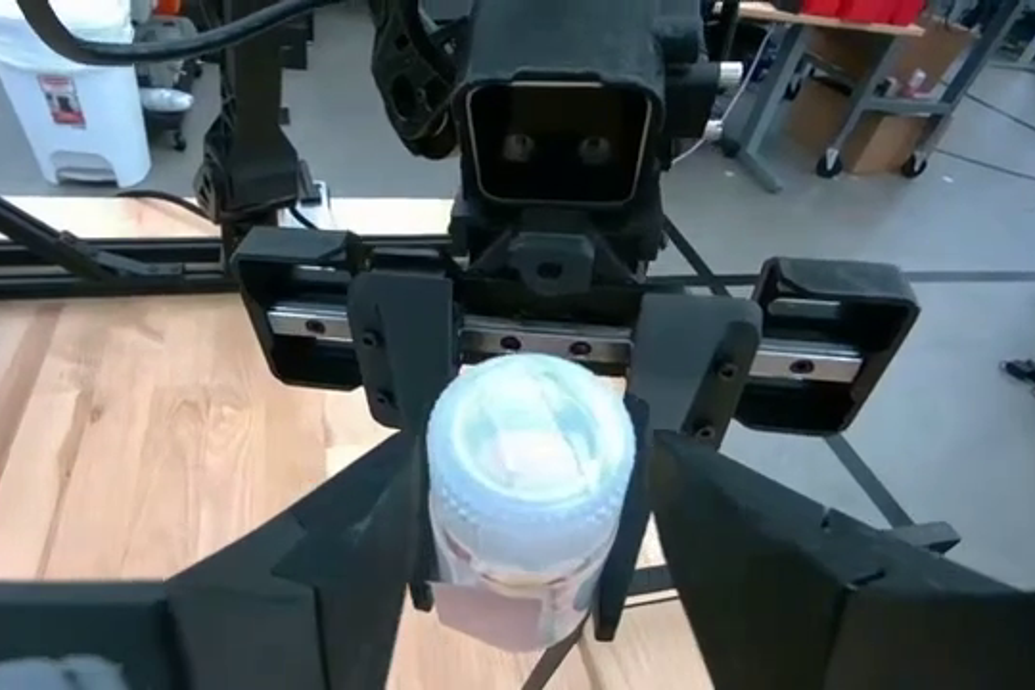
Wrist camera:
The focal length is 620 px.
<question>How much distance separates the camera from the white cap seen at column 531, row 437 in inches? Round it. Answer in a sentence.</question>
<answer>It's roughly 4 inches from the lens.</answer>
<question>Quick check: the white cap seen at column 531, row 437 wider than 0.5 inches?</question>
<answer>yes</answer>
